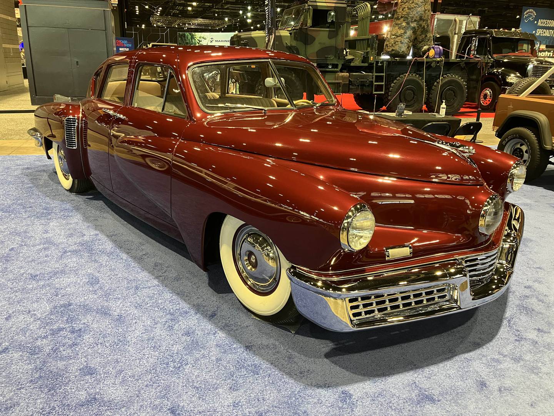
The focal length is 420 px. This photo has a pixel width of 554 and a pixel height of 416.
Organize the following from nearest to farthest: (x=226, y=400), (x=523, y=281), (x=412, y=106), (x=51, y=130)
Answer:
(x=226, y=400)
(x=523, y=281)
(x=51, y=130)
(x=412, y=106)

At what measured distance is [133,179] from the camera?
295cm

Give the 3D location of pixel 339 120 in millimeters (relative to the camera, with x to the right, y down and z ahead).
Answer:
(406, -568, 2748)

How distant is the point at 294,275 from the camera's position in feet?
6.13

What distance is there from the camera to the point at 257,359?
2037 mm

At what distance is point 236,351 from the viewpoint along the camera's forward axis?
2082 mm

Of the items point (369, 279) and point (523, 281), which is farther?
point (523, 281)

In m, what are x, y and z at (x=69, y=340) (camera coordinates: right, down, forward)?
(-1.04, 0.67, 2.13)

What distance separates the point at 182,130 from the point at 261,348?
4.45 ft

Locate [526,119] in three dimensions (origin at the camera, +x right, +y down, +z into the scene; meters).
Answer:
(2.91, -1.03, 4.94)

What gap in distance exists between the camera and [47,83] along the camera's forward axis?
10688 millimetres

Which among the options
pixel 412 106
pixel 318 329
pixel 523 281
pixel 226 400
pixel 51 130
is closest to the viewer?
pixel 226 400

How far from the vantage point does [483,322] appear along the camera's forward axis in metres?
2.36

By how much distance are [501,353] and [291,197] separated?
133 centimetres

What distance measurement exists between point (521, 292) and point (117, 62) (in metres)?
3.44

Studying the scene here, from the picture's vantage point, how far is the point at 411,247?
6.59ft

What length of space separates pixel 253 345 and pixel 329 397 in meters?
0.49

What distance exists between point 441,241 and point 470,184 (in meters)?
0.38

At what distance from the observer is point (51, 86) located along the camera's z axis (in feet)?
35.1

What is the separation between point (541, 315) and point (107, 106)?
3.35 m

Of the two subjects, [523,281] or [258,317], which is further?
[523,281]

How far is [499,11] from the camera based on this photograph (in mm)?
29297

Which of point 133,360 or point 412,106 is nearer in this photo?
point 133,360
